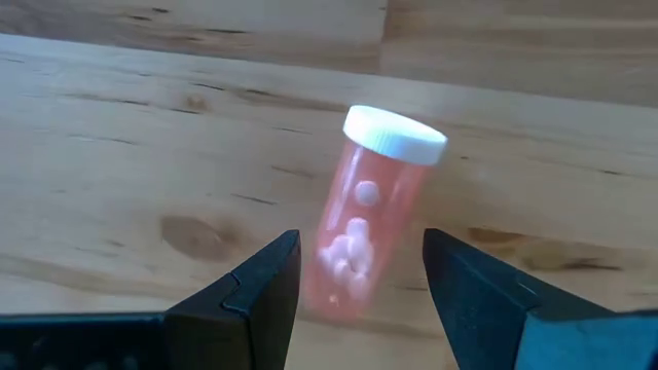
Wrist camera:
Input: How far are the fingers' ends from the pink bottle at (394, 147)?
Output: 0.033 metres
